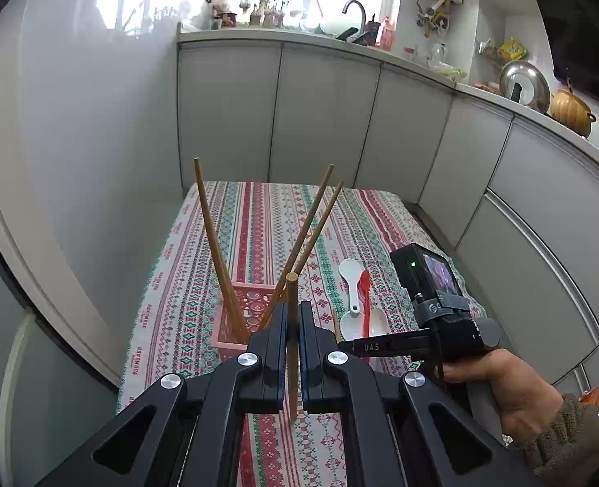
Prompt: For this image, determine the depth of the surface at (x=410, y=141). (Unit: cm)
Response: 103.4 centimetres.

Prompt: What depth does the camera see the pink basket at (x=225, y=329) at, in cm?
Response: 23.1 centimetres.

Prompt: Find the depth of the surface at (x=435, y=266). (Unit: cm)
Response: 21.6 centimetres.

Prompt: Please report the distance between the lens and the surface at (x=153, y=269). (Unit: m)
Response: 0.379 metres.

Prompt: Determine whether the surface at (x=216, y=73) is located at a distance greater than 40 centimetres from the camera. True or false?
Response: True.

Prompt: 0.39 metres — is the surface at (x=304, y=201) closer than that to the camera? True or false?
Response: False.

